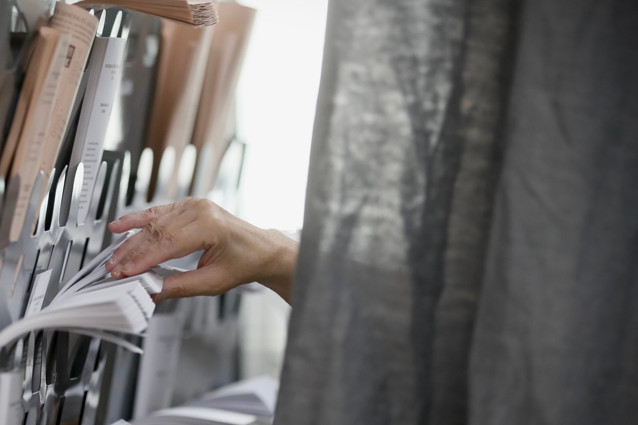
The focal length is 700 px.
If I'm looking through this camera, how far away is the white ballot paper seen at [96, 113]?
about 654 mm
